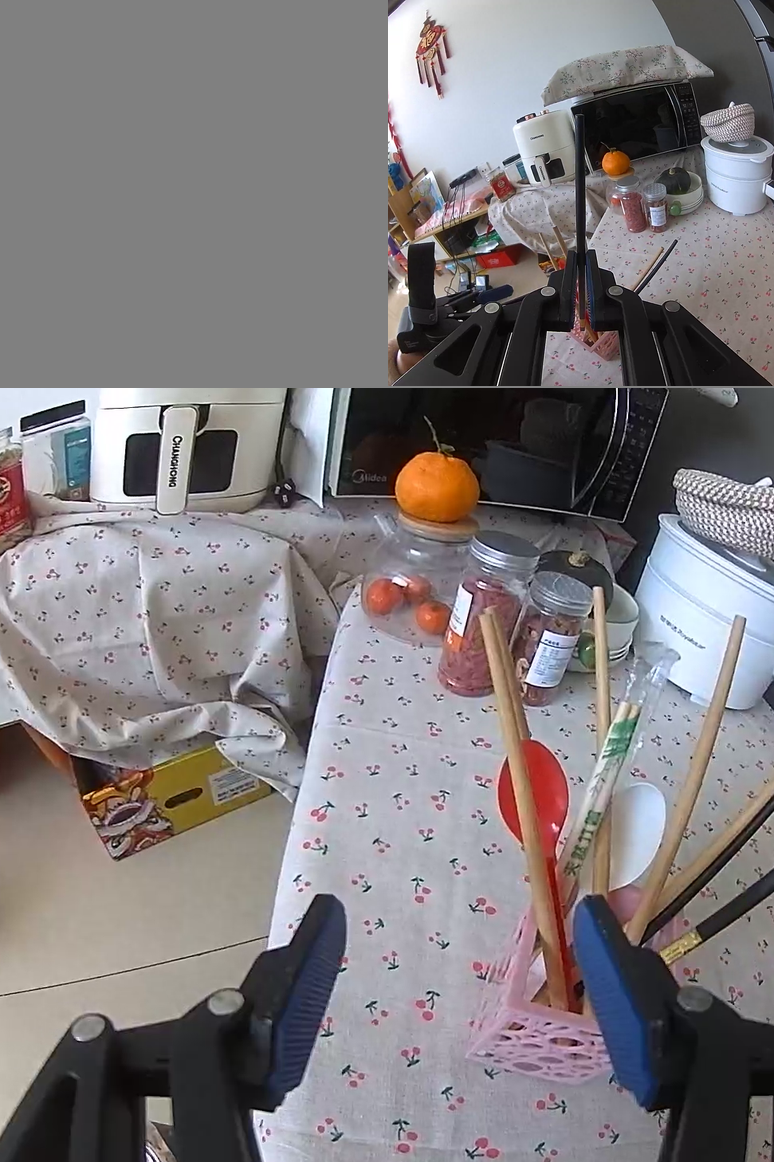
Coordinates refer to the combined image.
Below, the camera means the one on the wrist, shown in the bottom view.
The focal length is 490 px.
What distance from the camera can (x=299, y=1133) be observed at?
194mm

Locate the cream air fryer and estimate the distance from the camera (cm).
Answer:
(197, 401), 37.8 cm

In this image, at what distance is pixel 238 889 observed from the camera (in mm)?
639

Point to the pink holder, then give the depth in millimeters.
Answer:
[531,1027], 177 millimeters

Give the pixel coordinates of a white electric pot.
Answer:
(723, 632)

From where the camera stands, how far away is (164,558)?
1.506 ft

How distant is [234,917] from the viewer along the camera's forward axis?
2.003ft

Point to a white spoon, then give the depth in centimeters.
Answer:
[639, 831], 18.7 centimeters

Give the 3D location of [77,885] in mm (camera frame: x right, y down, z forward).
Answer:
(-457, 155, 599)

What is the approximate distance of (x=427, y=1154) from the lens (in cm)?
19.1

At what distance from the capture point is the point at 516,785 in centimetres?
16.8

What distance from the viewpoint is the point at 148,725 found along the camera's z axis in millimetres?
560

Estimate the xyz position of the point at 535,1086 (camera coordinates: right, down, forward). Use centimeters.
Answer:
(7.5, 17.1, 22.0)

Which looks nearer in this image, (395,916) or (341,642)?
(395,916)

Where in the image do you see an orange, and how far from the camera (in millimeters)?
[437,486], 398 millimeters

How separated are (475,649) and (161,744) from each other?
419 mm

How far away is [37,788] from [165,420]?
2.082 feet

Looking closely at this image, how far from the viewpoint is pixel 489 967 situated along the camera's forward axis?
27.4 cm

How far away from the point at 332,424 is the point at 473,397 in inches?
6.32

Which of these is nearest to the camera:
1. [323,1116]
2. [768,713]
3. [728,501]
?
[323,1116]

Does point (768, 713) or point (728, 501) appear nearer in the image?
point (728, 501)

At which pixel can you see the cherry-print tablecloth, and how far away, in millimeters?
(417, 776), 374 millimeters

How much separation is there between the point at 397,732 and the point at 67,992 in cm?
54.4
